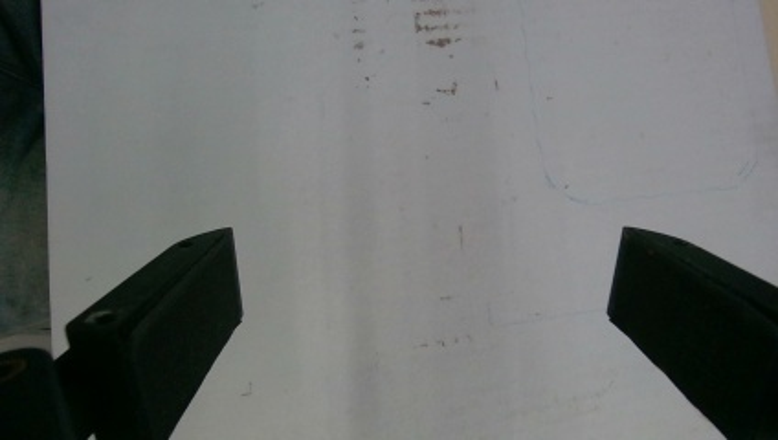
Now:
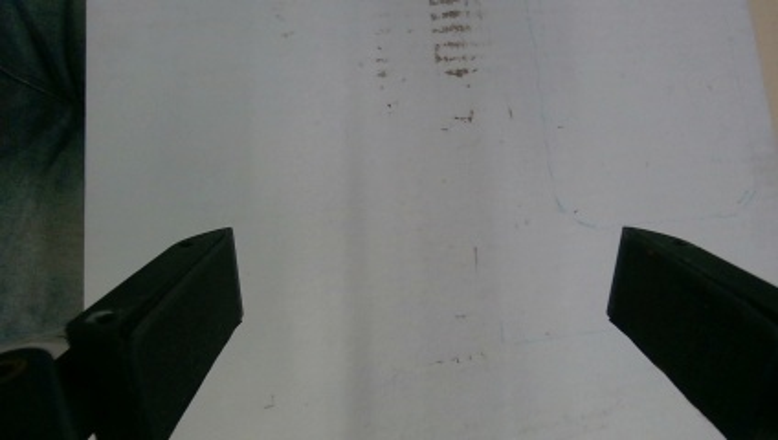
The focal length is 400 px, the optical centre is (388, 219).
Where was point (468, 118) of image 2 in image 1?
[451, 90]
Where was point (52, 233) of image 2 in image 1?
[27, 223]
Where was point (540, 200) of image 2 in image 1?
[529, 176]
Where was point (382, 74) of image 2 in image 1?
[359, 45]
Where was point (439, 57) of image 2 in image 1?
[419, 26]
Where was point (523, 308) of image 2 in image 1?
[512, 289]
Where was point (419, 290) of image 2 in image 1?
[401, 272]
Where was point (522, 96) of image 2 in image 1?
[508, 66]
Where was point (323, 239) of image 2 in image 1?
[300, 220]
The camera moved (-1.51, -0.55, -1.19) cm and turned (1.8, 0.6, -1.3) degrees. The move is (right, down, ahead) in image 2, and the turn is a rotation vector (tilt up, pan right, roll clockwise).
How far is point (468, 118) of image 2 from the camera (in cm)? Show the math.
Same point in image 1: (451, 90)
Lens distortion: small
With the camera's turn undone = (451, 90) rotated by (-1.8, -0.6, 1.3) degrees = (449, 105)
Disparity in x = 449 - 468 = -19 px
Pixels from centre = 449 - 388 = 61 px
Depth = (focal length * move right - pixels from centre * move ahead) / disparity = (400 * (-1.51) - 61 * (-1.19)) / (-19) = (-604 - (-72.59)) / (-19) = -531.41 / (-19) = 28.0 cm
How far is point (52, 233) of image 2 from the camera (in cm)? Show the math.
Same point in image 1: (27, 223)
Lens distortion: small
With the camera's turn undone = (27, 223) rotated by (-1.8, -0.6, 1.3) degrees = (19, 227)
Disparity in x = 19 - 52 = -33 px
Pixels from centre = 19 - 388 = -369 px
Depth = (focal length * move right - pixels from centre * move ahead) / disparity = (400 * (-1.51) - (-369) * (-1.19)) / (-33) = (-604 - 439.11) / (-33) = -1043.11 / (-33) = 31.6 cm
